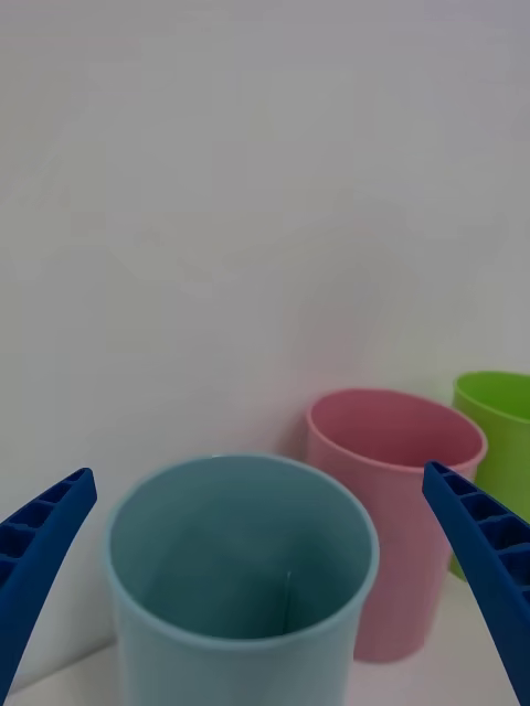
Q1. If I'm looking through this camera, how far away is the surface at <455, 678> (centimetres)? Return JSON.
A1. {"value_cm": 40.1}

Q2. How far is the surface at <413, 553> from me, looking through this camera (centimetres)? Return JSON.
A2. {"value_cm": 37.1}

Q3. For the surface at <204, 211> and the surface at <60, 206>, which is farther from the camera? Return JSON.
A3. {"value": "surface at <204, 211>"}

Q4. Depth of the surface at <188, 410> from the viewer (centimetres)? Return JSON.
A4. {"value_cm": 38.7}

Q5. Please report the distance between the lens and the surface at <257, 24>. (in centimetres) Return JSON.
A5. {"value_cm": 33.0}

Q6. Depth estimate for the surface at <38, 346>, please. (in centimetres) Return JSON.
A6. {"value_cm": 30.6}

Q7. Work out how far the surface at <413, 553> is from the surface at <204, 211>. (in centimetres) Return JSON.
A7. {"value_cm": 33.6}

